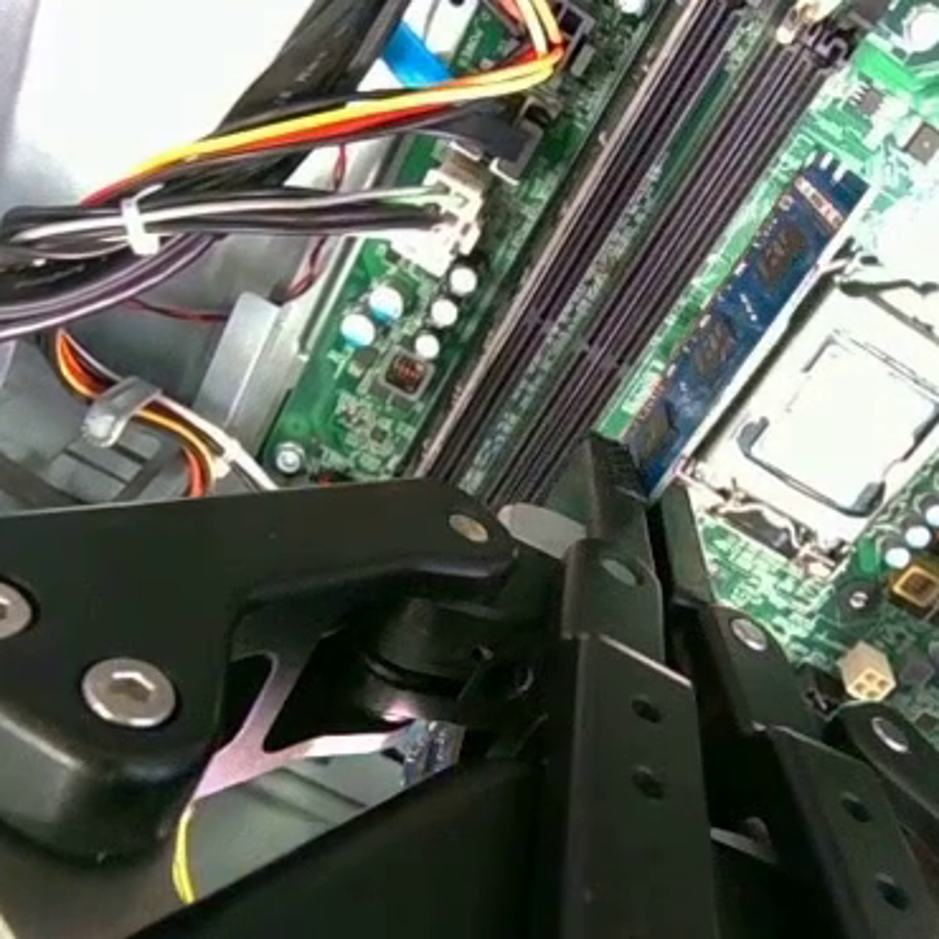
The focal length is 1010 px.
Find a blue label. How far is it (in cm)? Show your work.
Location: (752, 303)
Edge pixels: (711, 300), (763, 336)
Span in pixels = √((763 − 711)² + (336 − 300)²) = 63 px
Actual span ≈ 1.5 cm
Distance = focal length × actual span ÷ span in pixels = 1010 × 1.5 ÷ 63 = 24.0 cm
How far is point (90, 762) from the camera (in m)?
0.068
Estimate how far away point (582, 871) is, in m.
0.072
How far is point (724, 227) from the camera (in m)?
0.220
